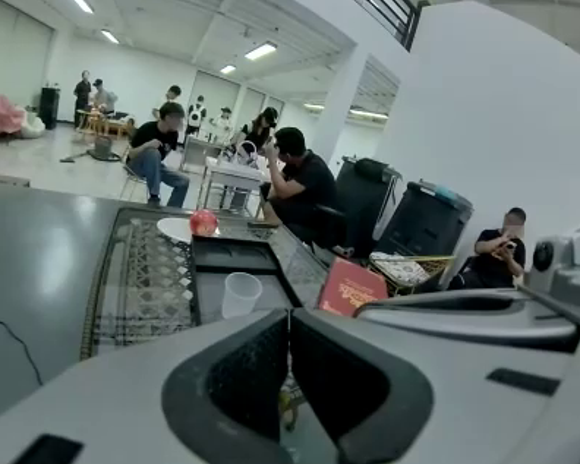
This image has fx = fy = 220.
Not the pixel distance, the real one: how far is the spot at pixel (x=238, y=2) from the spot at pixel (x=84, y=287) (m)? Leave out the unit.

3.38

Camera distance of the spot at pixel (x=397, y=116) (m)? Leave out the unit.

2.63

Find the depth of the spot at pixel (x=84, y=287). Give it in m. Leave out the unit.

0.33

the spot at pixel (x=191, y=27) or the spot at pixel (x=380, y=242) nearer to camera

spot at pixel (x=380, y=242)

